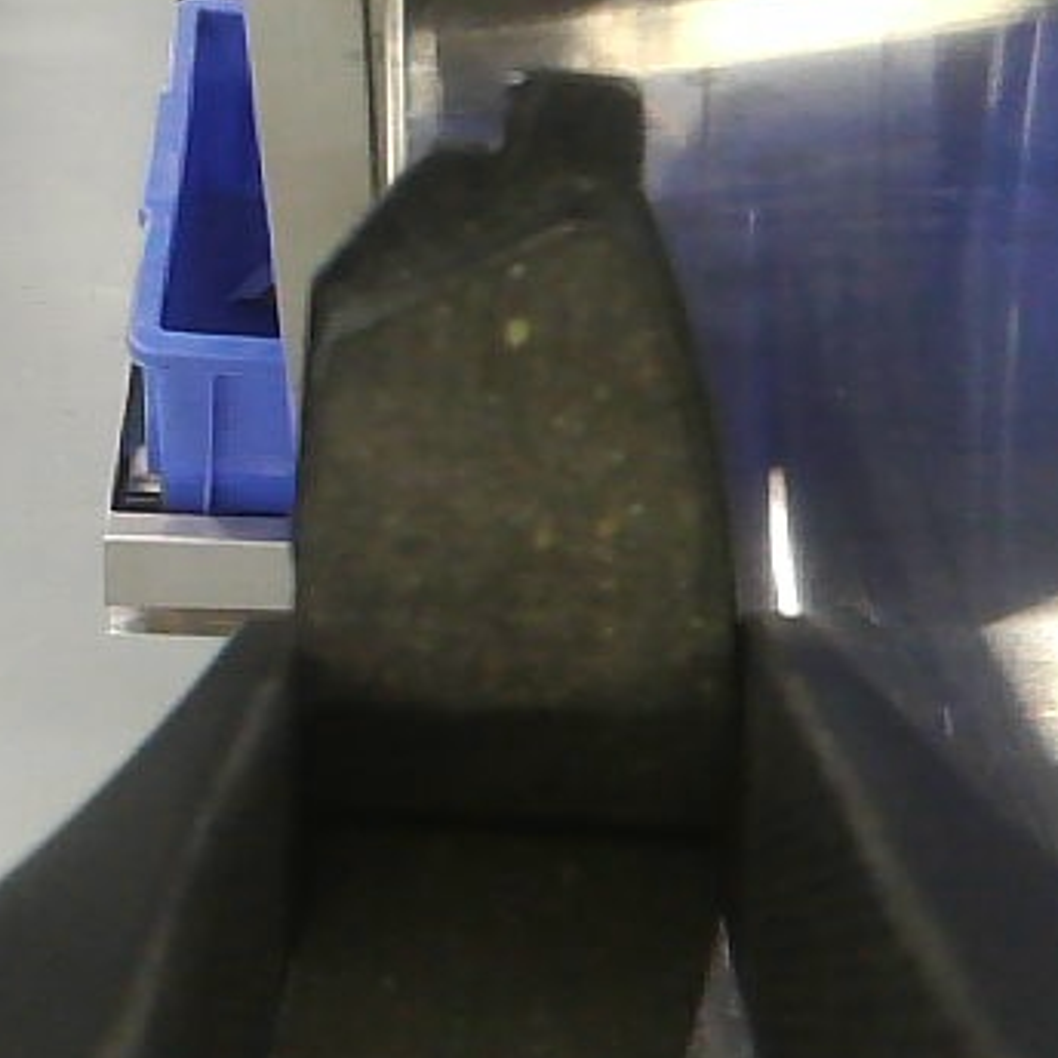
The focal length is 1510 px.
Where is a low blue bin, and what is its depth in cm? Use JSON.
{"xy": [244, 398], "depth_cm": 89.3}
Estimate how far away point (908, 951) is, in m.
0.078
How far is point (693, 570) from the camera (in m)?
0.110
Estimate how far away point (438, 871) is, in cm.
11.3
